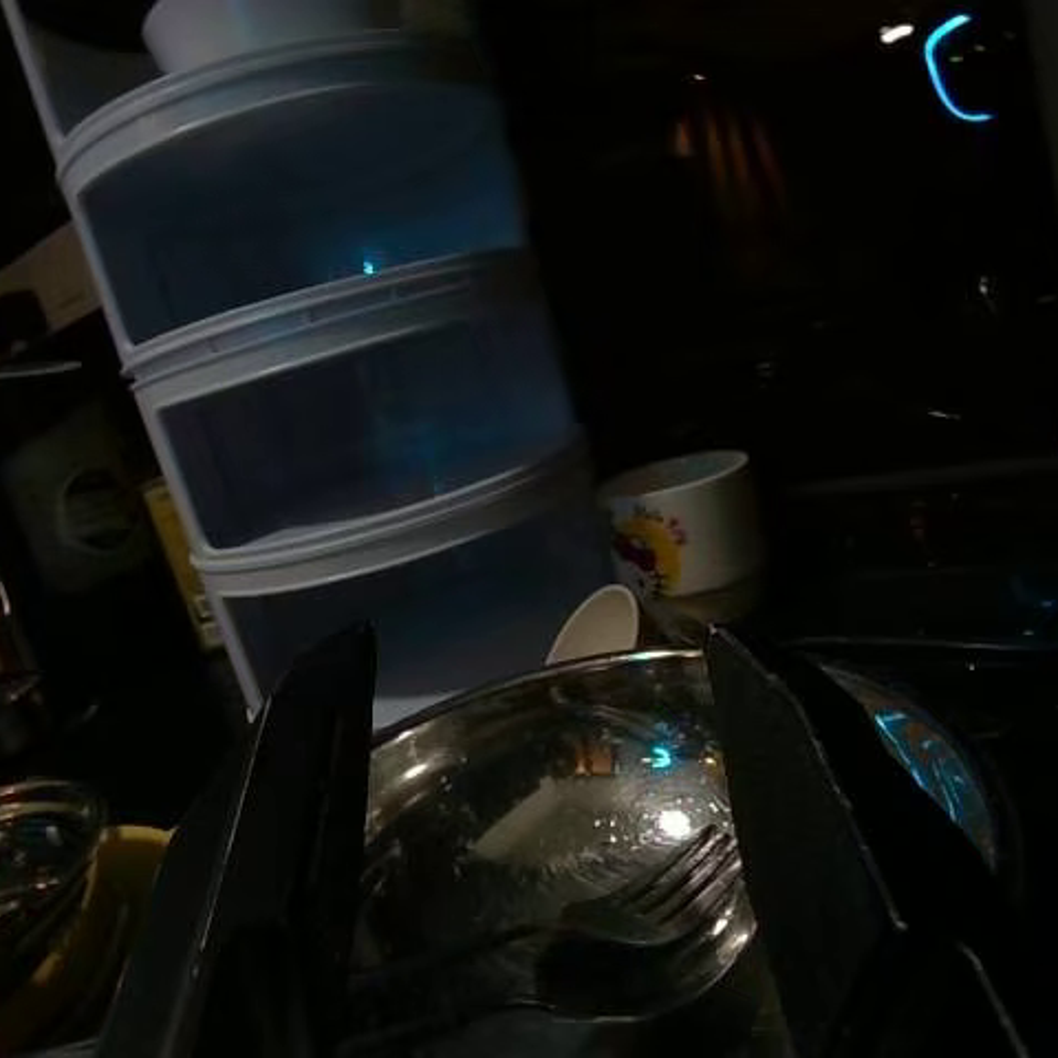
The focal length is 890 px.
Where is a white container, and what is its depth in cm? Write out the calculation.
Pixel: (232, 186)
Edges: (81, 237), (496, 117)
Apparent size = sqrt((496 - 81)**2 + (237 - 117)**2) = 432 px
Actual size ~ 22.2 cm
Distance = focal length * actual size / apparent size = 890 * 22.2 / 432 = 45.7 cm
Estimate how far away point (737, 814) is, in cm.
9.9
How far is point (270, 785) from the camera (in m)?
0.076
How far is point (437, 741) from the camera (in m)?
0.256
